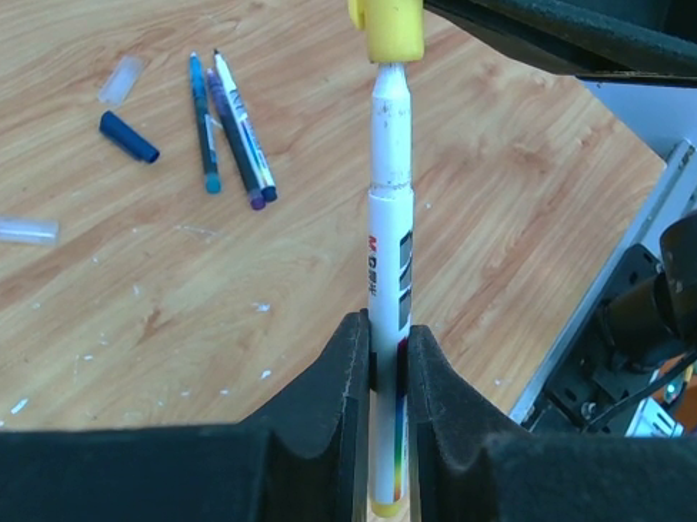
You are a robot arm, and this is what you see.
Less than 200mm between the lens and the spot at x=577, y=385?
Answer: No.
please estimate depth for the spot at x=20, y=303
Answer: 313mm.
Range to the spot at x=636, y=161?
Answer: 569mm.
Is the gap between the camera and the spot at x=43, y=0 smaller than 800mm?
Answer: Yes.
How far into the scene is the spot at x=106, y=370, counting from the camera?
Answer: 311mm.
